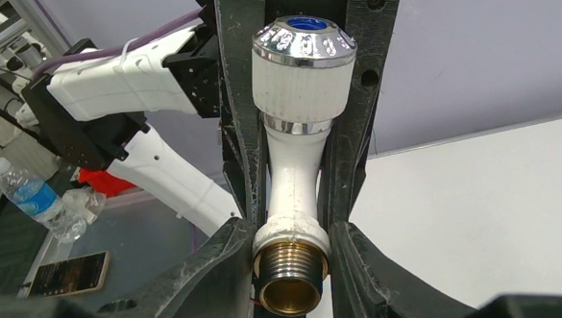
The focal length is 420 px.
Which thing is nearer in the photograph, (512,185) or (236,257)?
(236,257)

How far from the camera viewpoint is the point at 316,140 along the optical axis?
16.6cm

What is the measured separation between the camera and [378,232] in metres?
0.680

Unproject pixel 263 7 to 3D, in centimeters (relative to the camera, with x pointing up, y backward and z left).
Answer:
(6.5, -18.0, 0.7)

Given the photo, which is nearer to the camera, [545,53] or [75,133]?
[75,133]

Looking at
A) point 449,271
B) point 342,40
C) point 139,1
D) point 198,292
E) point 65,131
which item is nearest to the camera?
point 198,292

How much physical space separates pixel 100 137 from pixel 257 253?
422 mm

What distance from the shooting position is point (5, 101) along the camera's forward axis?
194.2 centimetres

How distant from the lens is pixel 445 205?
0.675m

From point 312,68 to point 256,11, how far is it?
50 mm

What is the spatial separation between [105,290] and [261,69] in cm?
76.1

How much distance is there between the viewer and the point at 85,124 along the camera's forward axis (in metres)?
0.463

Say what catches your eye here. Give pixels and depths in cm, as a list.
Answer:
- white faucet (296, 161): 16.7 cm

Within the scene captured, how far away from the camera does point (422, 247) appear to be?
0.633m

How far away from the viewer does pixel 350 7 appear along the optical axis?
18.1 cm

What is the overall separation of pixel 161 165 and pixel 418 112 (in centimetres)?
49.3

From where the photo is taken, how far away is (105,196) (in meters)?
0.980

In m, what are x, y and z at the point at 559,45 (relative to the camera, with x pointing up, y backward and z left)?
(0.191, -0.679, -0.470)
